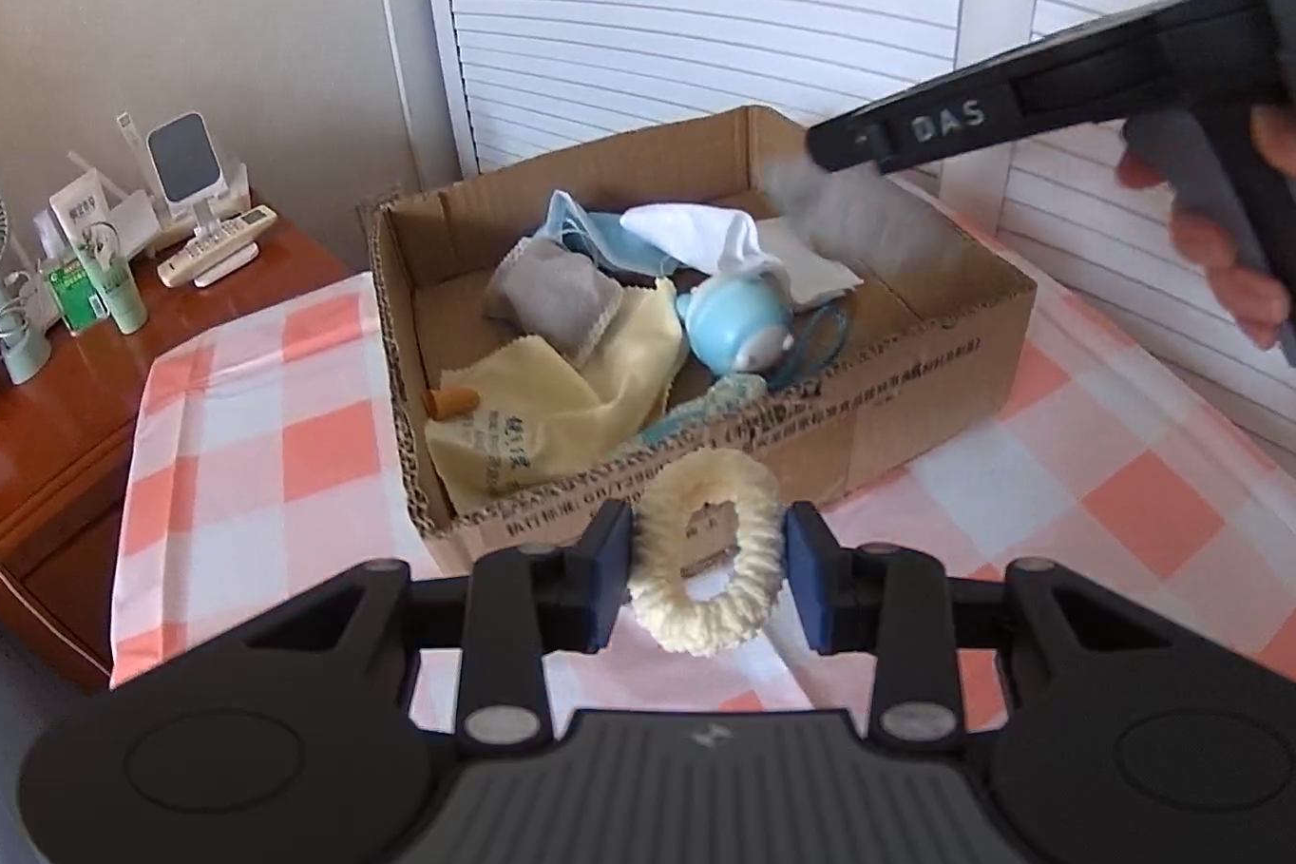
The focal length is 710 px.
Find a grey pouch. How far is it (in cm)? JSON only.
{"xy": [552, 291], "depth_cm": 33.2}
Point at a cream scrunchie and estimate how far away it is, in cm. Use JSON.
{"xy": [710, 475], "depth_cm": 15.2}
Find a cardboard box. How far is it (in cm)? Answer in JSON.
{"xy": [932, 351], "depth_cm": 25.5}
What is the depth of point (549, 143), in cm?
86.0
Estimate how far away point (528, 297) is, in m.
0.34
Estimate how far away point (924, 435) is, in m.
0.29
